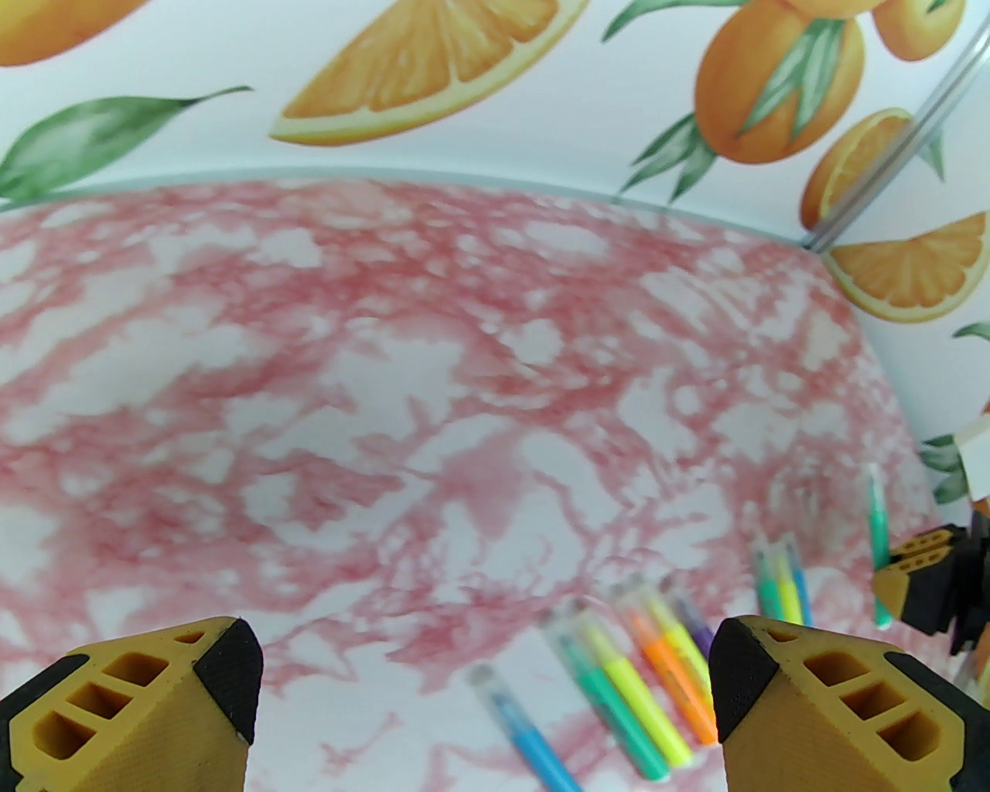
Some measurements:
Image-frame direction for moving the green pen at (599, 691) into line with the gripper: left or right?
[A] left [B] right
A
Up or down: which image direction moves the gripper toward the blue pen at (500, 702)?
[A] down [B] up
A
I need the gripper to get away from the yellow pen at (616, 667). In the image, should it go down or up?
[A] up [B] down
A
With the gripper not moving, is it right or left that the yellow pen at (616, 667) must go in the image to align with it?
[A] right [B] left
B
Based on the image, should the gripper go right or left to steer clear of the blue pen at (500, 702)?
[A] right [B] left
B
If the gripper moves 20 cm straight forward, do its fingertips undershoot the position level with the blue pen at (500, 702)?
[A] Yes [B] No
B
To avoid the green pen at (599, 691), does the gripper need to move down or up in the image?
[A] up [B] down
A
